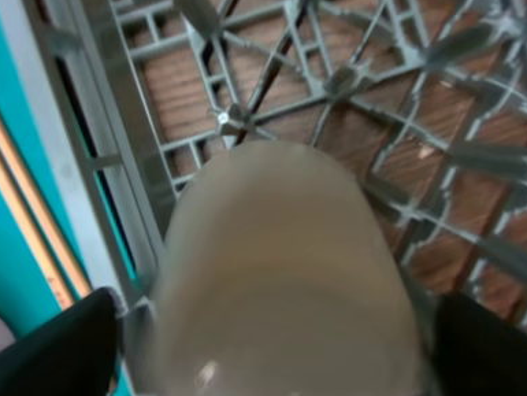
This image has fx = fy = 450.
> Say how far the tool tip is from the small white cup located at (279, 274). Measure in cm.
2
